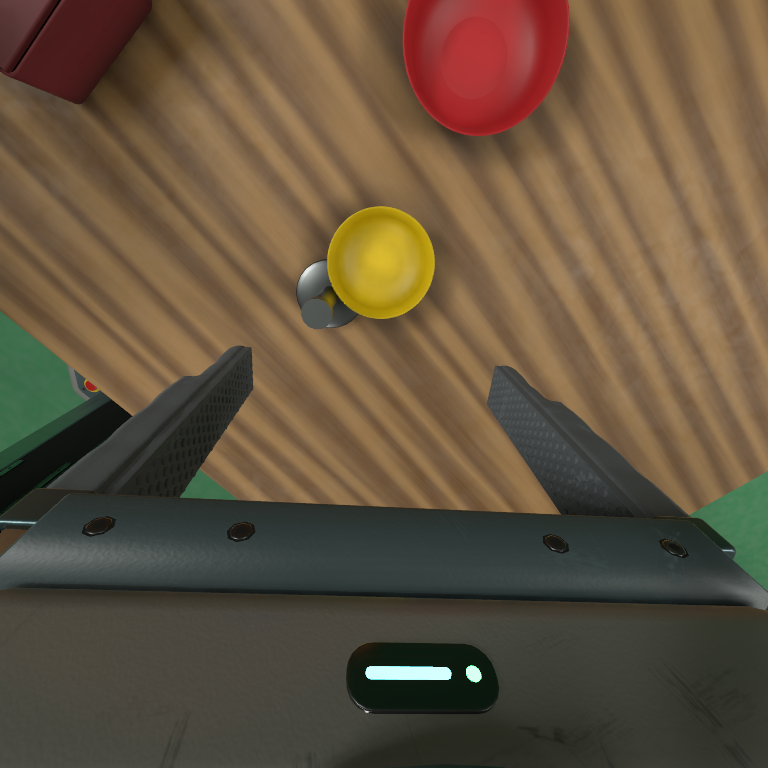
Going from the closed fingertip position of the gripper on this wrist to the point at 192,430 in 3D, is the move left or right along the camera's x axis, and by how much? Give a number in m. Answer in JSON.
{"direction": "left", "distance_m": 0.060}

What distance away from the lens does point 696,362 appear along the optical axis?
0.558 meters

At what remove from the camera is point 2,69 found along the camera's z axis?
340mm

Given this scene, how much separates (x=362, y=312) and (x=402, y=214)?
12.2 cm

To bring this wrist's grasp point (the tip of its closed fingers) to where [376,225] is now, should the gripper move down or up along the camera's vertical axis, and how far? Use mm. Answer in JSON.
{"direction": "up", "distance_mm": 190}

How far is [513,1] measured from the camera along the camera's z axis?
1.278ft

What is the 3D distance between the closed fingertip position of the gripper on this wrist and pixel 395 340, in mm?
335

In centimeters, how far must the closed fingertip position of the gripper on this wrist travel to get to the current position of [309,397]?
37.6

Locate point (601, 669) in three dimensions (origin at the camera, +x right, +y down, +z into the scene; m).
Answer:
(0.029, 0.038, 0.051)

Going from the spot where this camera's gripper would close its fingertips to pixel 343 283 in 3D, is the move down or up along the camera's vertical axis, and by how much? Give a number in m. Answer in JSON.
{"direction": "up", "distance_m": 0.124}

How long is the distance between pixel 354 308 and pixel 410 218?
0.122 m

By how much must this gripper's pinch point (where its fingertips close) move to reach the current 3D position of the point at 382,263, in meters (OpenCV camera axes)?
(0.003, -0.151, 0.283)

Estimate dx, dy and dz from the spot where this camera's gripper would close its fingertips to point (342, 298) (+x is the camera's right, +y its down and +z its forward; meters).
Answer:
(-0.046, -0.101, 0.262)

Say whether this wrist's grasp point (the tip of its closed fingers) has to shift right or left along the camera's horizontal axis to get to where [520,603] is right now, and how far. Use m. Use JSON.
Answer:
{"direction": "right", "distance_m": 0.027}

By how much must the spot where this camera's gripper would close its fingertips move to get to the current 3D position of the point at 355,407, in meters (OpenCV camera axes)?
(-0.038, 0.039, 0.368)

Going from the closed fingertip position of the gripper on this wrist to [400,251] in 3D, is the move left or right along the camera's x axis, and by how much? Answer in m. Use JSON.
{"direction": "right", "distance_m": 0.026}

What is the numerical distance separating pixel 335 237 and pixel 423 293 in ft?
0.402

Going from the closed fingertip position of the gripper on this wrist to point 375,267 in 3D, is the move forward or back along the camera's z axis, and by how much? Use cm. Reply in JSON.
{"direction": "forward", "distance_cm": 28.5}

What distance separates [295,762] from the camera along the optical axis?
4.0 cm

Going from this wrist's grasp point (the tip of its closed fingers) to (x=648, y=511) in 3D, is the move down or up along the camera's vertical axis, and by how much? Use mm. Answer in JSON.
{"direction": "down", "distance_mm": 38}
